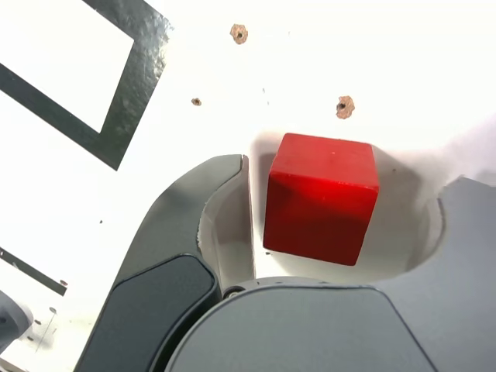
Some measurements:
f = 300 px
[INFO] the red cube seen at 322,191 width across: 3.8 centimeters
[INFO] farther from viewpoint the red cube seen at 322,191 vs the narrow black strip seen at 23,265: The narrow black strip
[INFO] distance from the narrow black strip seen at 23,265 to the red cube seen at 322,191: 30.3 centimeters
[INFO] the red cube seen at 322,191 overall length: 5.4 centimeters
